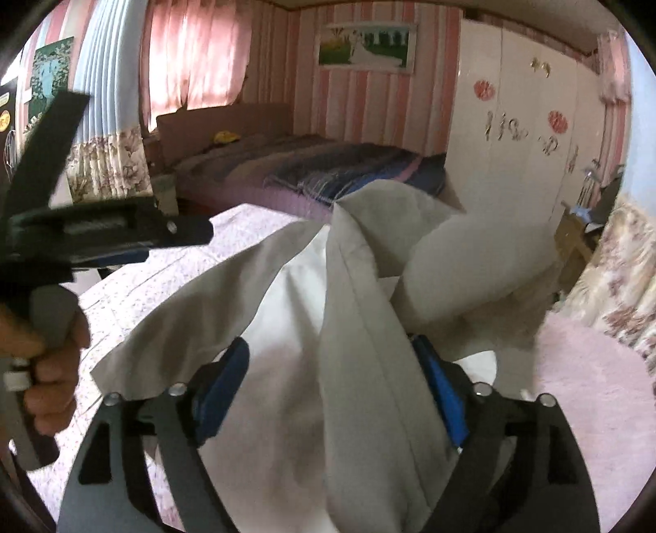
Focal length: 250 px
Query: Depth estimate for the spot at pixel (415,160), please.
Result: 87 in.
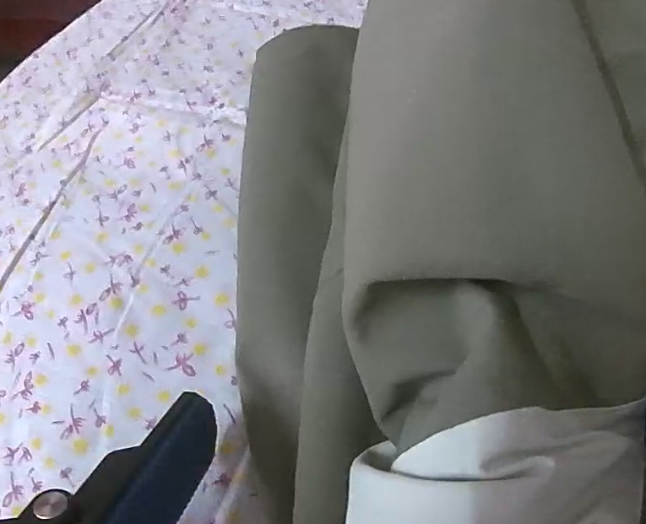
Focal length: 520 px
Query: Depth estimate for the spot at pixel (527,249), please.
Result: 4 in.
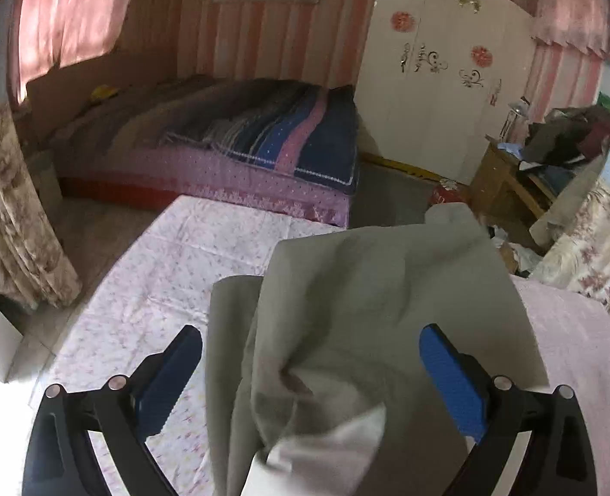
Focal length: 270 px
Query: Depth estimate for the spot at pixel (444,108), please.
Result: 76 in.
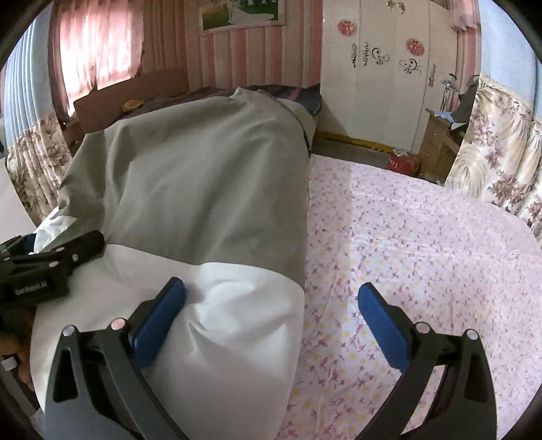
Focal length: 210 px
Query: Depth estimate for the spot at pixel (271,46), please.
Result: 83 in.
